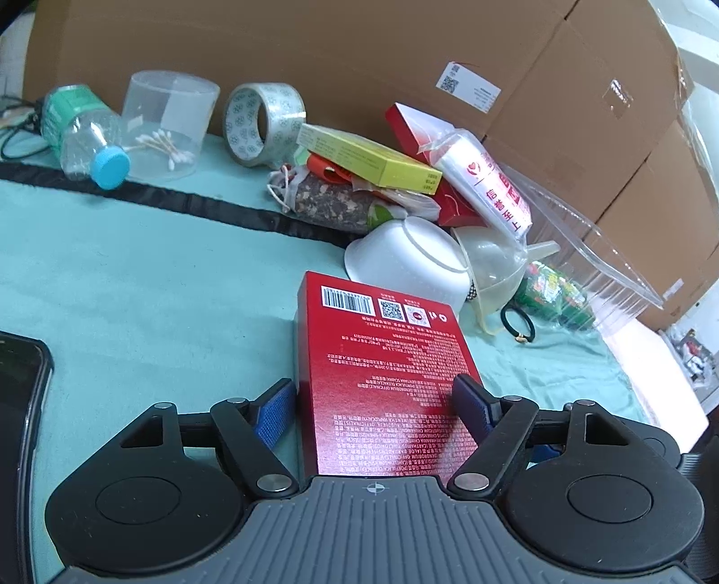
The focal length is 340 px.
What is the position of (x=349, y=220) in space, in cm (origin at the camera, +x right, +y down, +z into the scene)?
(-1.8, -7.0, 27.4)

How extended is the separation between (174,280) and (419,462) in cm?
17.1

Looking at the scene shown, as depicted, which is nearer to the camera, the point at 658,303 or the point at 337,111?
the point at 337,111

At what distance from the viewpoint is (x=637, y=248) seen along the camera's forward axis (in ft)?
2.022

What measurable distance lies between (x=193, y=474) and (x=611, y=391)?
47.6 cm

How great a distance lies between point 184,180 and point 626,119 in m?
0.637

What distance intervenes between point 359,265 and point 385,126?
22.2 cm

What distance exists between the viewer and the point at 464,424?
13.0cm

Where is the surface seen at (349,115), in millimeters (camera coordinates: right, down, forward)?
(-26, -225, 355)

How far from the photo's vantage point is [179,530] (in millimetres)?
42

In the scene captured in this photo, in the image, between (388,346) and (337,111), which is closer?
(388,346)

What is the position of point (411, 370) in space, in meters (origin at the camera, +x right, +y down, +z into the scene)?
(0.018, 0.031, 0.155)

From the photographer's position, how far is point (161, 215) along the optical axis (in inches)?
8.29

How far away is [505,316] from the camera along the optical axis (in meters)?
0.348

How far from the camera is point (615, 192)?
496mm

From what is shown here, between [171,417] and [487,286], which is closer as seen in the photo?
[171,417]

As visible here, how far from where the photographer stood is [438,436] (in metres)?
0.134

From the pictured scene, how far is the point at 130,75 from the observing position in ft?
0.806

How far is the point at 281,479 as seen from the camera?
0.062 meters

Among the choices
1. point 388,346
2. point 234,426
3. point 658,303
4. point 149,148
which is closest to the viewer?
point 234,426

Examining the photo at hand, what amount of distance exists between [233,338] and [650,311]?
122.1 cm

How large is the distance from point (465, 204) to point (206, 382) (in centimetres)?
24.5

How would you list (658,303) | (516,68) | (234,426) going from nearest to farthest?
(234,426), (516,68), (658,303)
